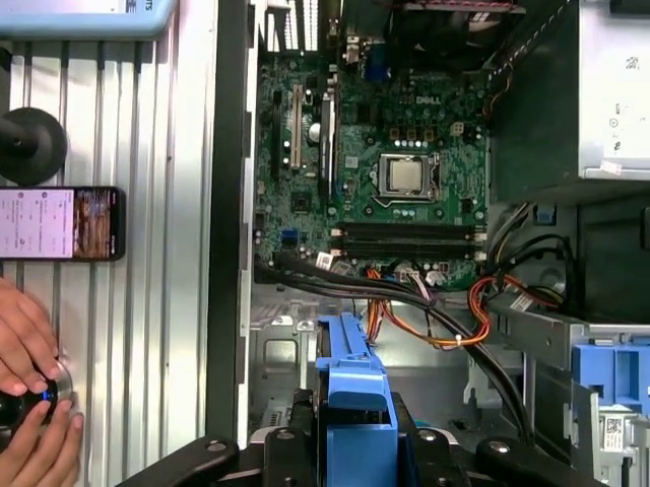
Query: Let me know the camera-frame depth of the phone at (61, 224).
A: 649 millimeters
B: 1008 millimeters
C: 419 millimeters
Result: C: 419 millimeters
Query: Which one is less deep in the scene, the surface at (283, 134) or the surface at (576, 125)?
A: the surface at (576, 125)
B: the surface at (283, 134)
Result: A: the surface at (576, 125)
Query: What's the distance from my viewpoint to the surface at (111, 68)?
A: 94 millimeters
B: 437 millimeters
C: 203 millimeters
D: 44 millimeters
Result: B: 437 millimeters
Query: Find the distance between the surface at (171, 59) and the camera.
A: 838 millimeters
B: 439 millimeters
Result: B: 439 millimeters
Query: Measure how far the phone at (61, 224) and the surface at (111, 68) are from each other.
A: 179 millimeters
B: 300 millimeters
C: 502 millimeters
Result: A: 179 millimeters
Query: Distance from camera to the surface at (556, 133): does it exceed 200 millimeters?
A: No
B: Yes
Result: B: Yes
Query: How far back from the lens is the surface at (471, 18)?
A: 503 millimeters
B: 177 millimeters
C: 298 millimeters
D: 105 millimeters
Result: C: 298 millimeters
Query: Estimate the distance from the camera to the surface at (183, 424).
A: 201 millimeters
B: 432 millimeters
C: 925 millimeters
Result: B: 432 millimeters
